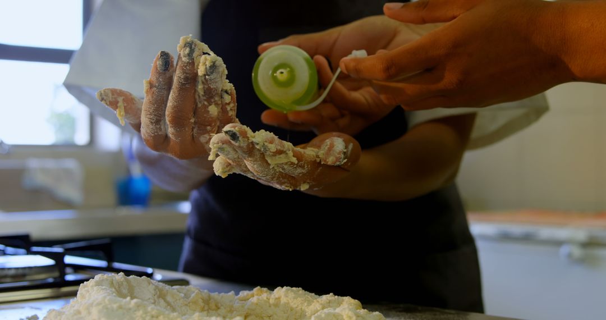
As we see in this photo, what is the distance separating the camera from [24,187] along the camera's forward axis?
2109mm

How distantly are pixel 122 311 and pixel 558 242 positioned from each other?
5.08 feet

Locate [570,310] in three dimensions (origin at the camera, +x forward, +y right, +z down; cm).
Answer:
(170, 77, 43)

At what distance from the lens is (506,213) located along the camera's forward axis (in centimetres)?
214

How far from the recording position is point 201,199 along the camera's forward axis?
1028 mm

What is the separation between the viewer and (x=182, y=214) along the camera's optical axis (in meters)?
1.87

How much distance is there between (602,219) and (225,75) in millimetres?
1684

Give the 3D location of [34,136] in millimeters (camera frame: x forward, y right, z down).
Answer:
(2307, -1053, -93)

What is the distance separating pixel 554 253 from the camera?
5.70 feet

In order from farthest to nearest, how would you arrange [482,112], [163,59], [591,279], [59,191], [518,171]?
[518,171] → [59,191] → [591,279] → [482,112] → [163,59]

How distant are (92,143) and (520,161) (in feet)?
5.90

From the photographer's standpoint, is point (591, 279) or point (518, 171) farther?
point (518, 171)

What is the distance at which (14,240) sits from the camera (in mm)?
966

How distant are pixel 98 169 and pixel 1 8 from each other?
682 millimetres

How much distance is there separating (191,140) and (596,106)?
2.08 metres

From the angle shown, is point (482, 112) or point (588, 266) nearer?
point (482, 112)

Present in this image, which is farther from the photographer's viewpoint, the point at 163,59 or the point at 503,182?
the point at 503,182

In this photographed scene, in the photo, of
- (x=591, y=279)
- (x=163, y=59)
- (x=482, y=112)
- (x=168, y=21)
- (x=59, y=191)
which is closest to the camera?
(x=163, y=59)

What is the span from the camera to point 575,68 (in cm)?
60

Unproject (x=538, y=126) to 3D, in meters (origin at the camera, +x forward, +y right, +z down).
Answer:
(2.41, 0.96, -0.14)

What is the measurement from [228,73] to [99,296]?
0.24m

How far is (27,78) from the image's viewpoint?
7.34 ft

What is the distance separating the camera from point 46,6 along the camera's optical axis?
7.45 feet
